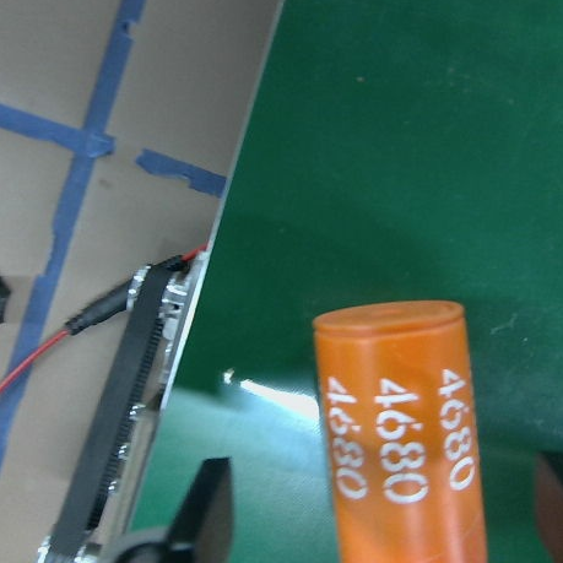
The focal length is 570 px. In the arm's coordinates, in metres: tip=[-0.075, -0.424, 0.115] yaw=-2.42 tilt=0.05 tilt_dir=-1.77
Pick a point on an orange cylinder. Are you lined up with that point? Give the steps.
Orange cylinder: at (401, 440)
Going straight down, the gripper lands at: (379, 474)
Gap right in the picture ≈ 0.006 m
Gap up in the picture ≈ 0.012 m
Picture right, in the arm's axes = (cos(yaw), sin(yaw)) = (cos(-2.42), sin(-2.42)) = (-0.751, -0.661)
Picture up, in the arm's axes = (-sin(yaw), cos(yaw)) = (0.661, -0.751)
Move = gap right × picture right + gap up × picture up = 0.006 × (-0.751, -0.661) + 0.012 × (0.661, -0.751) = (0.003, -0.013) m
New position = tip + move = (-0.075, -0.424) + (0.003, -0.013) = (-0.072, -0.437) m
Distance to move = √(0.003² + (-0.013)²) = 0.013 m
Lined up (within 0.02 m)? 0.013 < 0.02, so yes
